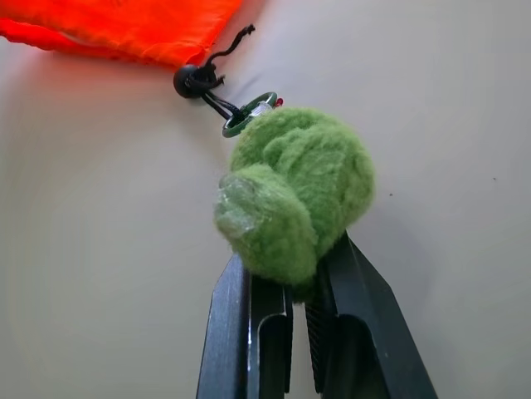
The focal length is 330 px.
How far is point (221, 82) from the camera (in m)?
0.179
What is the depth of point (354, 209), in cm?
7.3
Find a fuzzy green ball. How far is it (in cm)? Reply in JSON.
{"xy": [294, 200], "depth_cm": 6.6}
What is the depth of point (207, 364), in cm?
5.8
